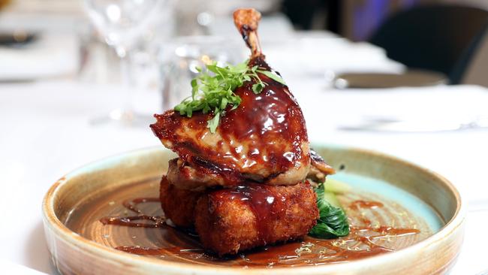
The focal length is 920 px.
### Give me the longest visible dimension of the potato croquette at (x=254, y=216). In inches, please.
3 in

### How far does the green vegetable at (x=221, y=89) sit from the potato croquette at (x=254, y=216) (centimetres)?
8 cm

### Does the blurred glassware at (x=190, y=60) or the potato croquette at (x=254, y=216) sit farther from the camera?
The blurred glassware

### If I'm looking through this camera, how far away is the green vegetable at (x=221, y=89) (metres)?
0.54 m

